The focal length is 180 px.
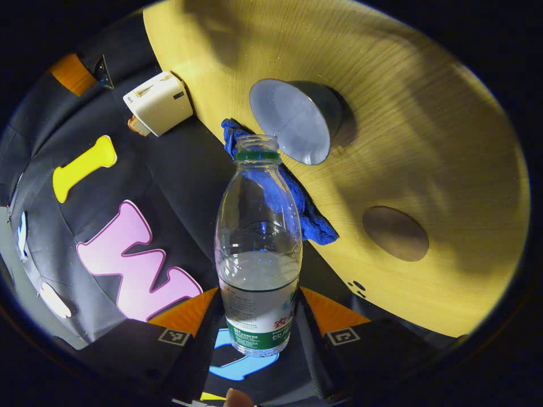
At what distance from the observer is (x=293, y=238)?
102 millimetres

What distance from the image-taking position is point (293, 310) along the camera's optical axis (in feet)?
0.364

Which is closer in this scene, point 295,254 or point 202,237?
point 295,254

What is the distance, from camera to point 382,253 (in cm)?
24.9

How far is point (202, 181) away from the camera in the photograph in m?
0.473

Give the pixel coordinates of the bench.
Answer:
(446, 141)

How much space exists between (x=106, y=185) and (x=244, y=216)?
546 mm

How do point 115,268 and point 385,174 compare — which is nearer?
point 385,174

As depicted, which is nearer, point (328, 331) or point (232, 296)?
point (328, 331)

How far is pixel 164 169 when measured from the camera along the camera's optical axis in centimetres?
44.7

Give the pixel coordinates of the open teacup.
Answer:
(296, 119)

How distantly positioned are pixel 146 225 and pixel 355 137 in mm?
482

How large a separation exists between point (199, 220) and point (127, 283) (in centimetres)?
29.2

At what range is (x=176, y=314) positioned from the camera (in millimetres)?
78

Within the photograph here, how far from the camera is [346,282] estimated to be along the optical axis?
51.9 cm

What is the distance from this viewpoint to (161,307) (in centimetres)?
33.3

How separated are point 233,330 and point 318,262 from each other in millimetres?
461

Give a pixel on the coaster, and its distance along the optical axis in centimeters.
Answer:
(395, 233), 18.4 centimeters

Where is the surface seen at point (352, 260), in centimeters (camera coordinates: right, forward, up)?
(18.9, 37.3, -14.8)

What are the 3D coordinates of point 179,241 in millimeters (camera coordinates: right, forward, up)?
(-229, 408, -107)
